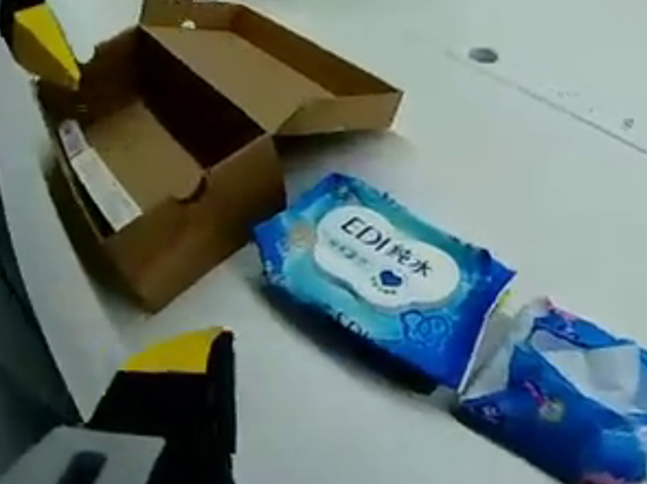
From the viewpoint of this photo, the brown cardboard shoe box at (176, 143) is 0.477m away.
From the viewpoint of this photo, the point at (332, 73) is 0.474m away.
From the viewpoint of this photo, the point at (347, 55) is 0.559m away.
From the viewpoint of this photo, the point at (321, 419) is 0.303m away.
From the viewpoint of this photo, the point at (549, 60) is 0.524m away.
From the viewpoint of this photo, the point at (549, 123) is 0.448m away.
